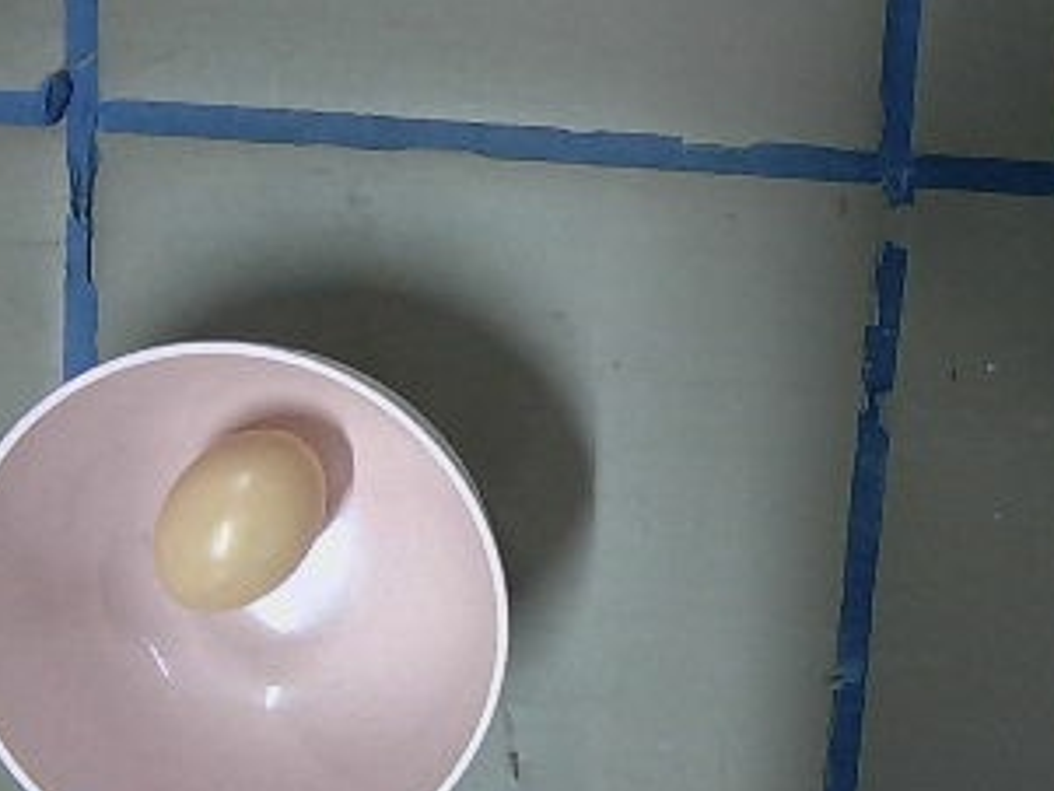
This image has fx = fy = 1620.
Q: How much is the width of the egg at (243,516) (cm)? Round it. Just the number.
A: 6
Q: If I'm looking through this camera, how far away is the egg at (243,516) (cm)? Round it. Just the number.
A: 46
